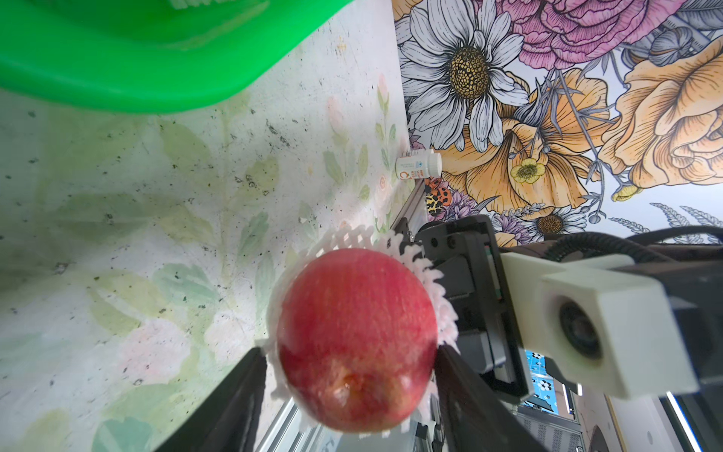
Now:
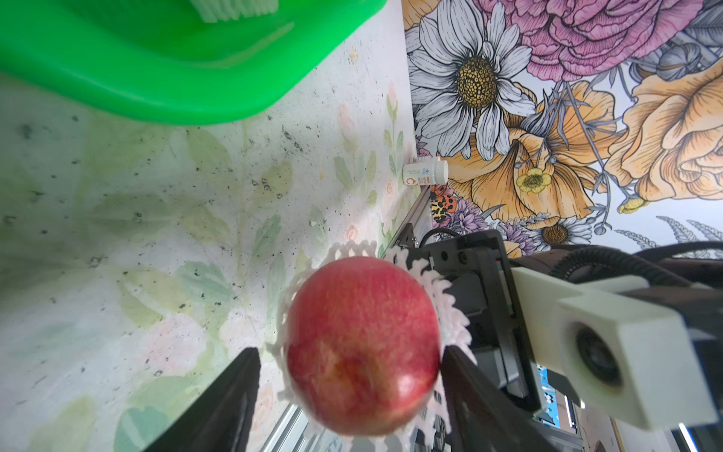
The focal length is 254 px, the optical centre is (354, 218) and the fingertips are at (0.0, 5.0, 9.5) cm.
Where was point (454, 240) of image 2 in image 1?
[444, 226]
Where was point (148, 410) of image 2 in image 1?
[128, 420]
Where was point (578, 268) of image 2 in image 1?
[569, 254]
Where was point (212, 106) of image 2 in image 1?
[180, 91]
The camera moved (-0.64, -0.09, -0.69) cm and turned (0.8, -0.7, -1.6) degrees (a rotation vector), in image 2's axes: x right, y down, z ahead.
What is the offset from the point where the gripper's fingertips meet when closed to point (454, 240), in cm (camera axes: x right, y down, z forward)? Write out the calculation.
Match in image 1: (444, 226)
Lens distortion: small
Without the rotation = (444, 226) rotated by (-0.8, 0.7, 1.6) degrees = (447, 232)
Parallax in y = 232 − 240 = -8 px, too small to triangulate
Estimated depth ≈ 17.4 cm
Right of the camera = (x − centre x) × depth ÷ focal length = (454 − 354) × 17.4 ÷ 254 = 6.9 cm
Down from the camera = (y − centre y) × depth ÷ focal length = (240 − 218) × 17.4 ÷ 254 = 1.5 cm
Offset = (right, down, depth) − fingertips = (6.9, 1.5, 17.4) − (0.0, 5.0, 9.5) = (6.9, -3.5, 7.9) cm
If I closed now, would that point be between the fingertips? no
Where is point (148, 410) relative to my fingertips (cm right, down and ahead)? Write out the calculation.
Match in image 1: (128, 420)
Lens distortion: small
Without the rotation = (128, 420) rotated by (-0.8, 0.7, 1.6) degrees = (125, 417)
Parallax in x = 125 − 148 = -23 px
Pixels from centre = 125 − 354 = -229 px
Depth = (focal length × move right − pixels from centre × move ahead) ÷ parallax = (254 × (-0.64) − (-229) × (-0.69)) ÷ (-23) = (-162.56 − 158.01) ÷ (-23) = -320.57 ÷ (-23) = 13.9 cm
Right of the camera ≈ -11.2 cm
Down from the camera ≈ 9.8 cm
Offset = (right, down, depth) − fingertips = (-11.2, 9.8, 13.9) − (0.0, 5.0, 9.5) = (-11.2, 4.8, 4.4) cm
If I closed now, would that point be between the fingertips? no
